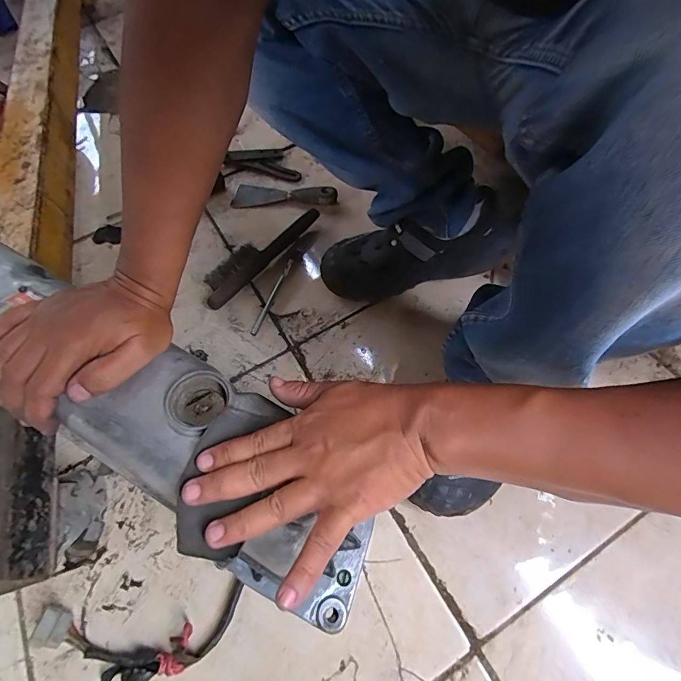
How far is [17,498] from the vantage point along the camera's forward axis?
35.2 cm

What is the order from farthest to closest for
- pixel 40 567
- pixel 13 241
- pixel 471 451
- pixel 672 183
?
pixel 13 241, pixel 40 567, pixel 471 451, pixel 672 183

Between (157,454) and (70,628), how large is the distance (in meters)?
0.298

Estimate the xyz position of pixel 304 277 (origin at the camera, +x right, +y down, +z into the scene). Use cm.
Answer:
(-5.6, -9.9, 62.8)

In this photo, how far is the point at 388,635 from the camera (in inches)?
15.95

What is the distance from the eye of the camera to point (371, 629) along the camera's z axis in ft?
1.343

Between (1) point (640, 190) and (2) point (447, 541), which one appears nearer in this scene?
(1) point (640, 190)

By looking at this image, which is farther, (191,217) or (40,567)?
(40,567)

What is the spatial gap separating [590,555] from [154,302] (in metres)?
0.503

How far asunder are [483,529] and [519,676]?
0.128 m

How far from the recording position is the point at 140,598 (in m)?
0.434

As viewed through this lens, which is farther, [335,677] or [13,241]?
[13,241]

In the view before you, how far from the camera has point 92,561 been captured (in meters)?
0.454

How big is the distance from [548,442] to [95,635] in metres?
0.490

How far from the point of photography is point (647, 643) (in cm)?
38.4

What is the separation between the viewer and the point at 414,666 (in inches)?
15.46

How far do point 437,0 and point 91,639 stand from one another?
0.689 meters

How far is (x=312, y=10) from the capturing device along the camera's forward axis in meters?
0.356

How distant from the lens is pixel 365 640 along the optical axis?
40.5cm

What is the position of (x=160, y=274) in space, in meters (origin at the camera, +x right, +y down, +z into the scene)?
(-0.147, -0.054, 0.328)

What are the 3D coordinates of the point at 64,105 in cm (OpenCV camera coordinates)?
(-43.4, -36.9, 63.1)

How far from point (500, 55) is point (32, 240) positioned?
1.745 ft

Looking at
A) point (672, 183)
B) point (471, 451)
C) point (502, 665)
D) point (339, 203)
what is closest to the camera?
point (672, 183)
